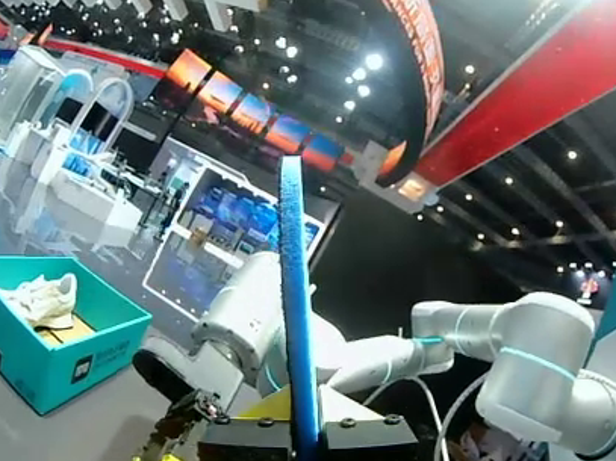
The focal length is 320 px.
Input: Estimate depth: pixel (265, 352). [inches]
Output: 15.6 inches
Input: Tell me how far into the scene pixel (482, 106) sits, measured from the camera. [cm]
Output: 429.6 centimetres
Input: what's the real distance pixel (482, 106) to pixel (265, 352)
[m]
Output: 5.272 metres
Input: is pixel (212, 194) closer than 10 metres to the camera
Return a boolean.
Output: True
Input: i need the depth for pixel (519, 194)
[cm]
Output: 567.0 centimetres
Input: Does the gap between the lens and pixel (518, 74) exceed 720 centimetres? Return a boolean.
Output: False
